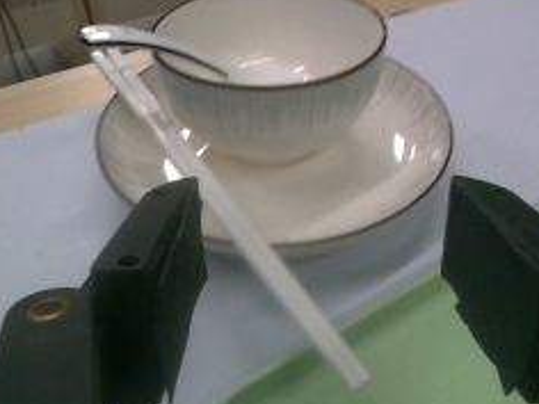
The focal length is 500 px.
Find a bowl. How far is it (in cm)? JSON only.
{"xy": [295, 39], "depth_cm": 28.5}
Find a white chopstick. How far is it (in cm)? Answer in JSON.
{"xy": [270, 268], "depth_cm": 17.5}
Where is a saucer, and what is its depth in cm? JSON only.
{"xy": [314, 199], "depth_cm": 24.5}
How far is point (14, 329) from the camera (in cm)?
6.5
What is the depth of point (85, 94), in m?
0.376
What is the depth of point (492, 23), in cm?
40.6
